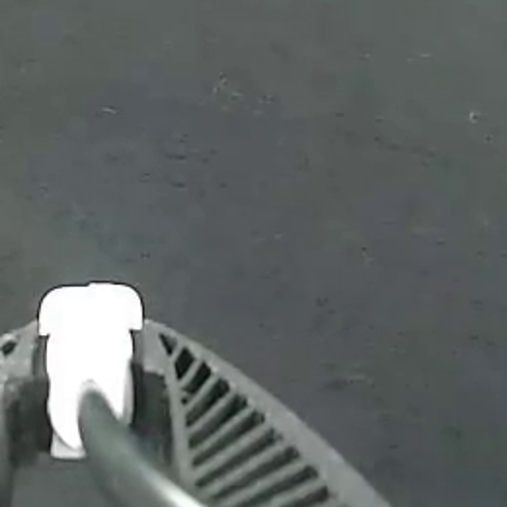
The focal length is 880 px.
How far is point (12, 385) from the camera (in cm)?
11.3
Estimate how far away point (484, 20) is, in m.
0.368
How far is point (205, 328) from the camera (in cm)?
28.2
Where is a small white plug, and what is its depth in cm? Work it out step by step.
Location: (92, 357)
Endpoints: (46, 375), (132, 365)
Apparent size = √((132 − 46)² + (375 − 365)²) = 87 px
Real size ≈ 1.2 cm
Distance from the camera = focal length × real size / apparent size = 880 × 1.2 / 87 = 12.1 cm
